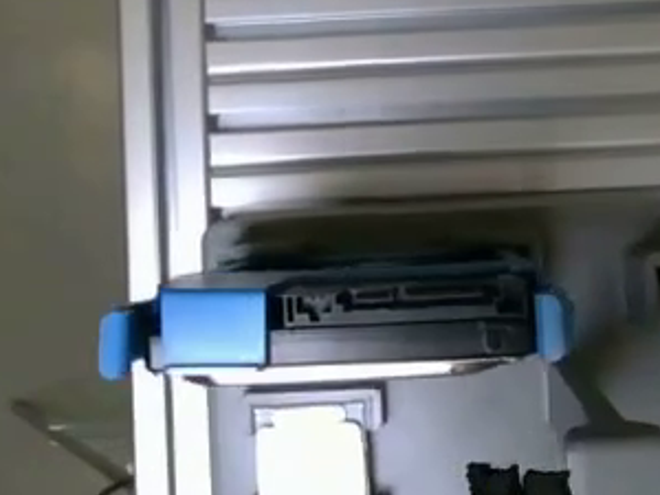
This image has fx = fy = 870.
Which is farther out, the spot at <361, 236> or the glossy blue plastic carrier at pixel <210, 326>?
The spot at <361, 236>
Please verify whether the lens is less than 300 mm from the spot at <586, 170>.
Nope
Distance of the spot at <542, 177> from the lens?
363 mm
